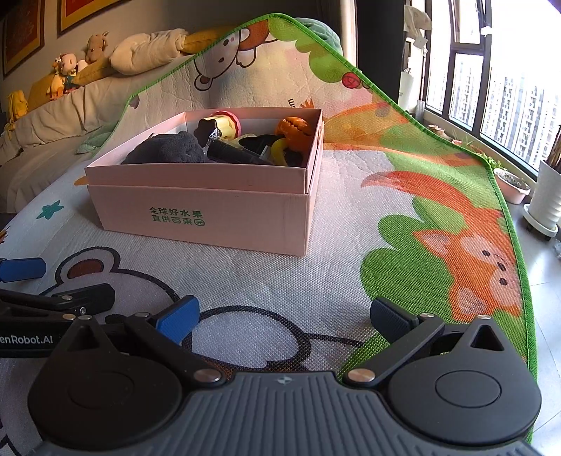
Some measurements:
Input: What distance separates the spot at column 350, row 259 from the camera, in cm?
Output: 18.9 cm
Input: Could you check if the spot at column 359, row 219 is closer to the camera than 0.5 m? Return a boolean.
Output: true
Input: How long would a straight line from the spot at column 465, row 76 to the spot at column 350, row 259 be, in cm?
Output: 320.6 cm
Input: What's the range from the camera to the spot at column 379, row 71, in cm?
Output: 93.8 cm
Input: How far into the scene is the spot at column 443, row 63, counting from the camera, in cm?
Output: 225.4 cm
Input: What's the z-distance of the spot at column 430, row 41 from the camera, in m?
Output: 2.259 m
